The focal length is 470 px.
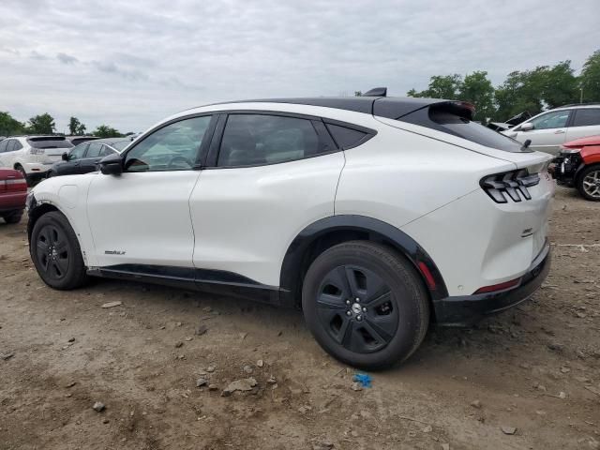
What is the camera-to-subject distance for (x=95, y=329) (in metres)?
3.61

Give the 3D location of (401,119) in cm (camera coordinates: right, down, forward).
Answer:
(61, -63, 278)

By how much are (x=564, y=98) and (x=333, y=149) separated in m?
49.1

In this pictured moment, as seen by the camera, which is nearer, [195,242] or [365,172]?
[365,172]

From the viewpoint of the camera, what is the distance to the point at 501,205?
7.84 feet

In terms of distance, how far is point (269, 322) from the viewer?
11.8 feet

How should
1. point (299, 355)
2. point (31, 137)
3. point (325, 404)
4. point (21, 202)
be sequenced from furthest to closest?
point (31, 137) > point (21, 202) > point (299, 355) > point (325, 404)

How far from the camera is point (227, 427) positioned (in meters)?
2.39

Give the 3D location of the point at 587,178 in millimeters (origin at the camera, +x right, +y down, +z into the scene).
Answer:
(5030, -812, 8148)

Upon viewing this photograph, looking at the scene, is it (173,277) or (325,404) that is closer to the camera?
(325,404)

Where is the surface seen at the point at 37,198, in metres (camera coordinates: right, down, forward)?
(-2.49, -0.25, 4.42)

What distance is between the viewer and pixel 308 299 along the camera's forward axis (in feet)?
9.53

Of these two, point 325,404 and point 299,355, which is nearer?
point 325,404

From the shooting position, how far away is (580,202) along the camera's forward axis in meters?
8.02

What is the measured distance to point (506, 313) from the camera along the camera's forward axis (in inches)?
141

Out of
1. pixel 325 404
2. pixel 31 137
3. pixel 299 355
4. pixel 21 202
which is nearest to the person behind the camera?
pixel 325 404

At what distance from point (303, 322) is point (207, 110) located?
5.85ft

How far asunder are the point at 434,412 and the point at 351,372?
563 millimetres

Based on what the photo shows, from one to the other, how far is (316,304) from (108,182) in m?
2.16

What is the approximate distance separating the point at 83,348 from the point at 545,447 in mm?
2915

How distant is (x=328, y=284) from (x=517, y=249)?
3.51 feet

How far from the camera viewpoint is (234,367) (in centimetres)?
297

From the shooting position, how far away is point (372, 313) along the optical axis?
2.70 m
